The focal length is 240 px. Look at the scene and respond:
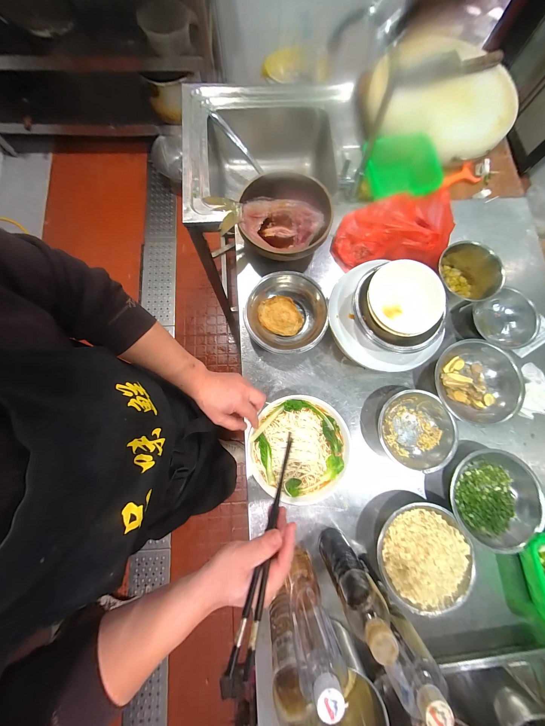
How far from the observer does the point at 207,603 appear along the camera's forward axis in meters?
0.275

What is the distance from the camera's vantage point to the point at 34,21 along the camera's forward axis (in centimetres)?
110.9

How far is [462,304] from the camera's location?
54.9 centimetres

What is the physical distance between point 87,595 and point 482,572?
74.4 centimetres

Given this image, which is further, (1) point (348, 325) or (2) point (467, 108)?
(2) point (467, 108)

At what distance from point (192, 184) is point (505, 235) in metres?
0.895

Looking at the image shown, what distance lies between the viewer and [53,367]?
8.43 inches

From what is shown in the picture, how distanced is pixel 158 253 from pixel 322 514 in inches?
63.73

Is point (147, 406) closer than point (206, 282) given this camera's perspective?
Yes

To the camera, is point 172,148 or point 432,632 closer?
point 432,632

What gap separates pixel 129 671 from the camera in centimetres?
25.4

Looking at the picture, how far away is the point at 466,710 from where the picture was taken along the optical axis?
423 millimetres

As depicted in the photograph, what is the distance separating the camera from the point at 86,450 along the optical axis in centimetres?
22.3

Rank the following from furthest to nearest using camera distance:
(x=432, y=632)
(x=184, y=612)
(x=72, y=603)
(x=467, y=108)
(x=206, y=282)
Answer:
(x=206, y=282), (x=467, y=108), (x=432, y=632), (x=184, y=612), (x=72, y=603)

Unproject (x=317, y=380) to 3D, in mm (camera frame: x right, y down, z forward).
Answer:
(104, 41, 561)

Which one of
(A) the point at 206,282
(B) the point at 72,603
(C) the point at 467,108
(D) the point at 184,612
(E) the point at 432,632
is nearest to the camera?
(B) the point at 72,603

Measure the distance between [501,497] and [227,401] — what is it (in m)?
0.623

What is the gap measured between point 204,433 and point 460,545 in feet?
1.751

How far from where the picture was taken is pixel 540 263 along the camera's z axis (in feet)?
2.100

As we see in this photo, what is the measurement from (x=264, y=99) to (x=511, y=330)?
1004mm

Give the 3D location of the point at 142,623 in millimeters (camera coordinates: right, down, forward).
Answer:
(-147, 294, 272)

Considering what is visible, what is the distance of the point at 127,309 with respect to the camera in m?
0.337

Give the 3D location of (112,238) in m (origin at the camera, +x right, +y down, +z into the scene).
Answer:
(-1.279, -0.995, 1.931)
